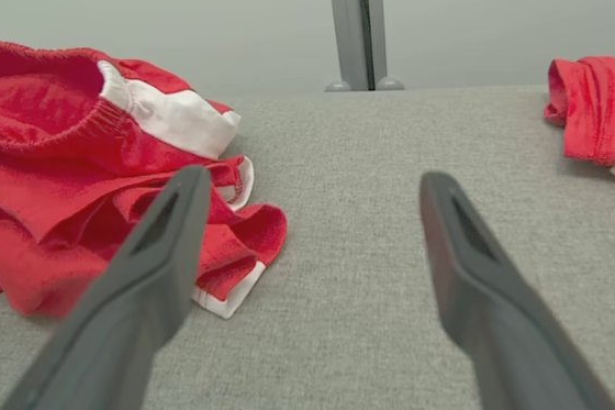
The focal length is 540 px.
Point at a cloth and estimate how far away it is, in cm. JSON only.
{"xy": [2, 192], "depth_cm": 23.3}
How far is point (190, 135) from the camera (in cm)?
26.7
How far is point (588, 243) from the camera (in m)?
0.246
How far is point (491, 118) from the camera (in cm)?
36.6
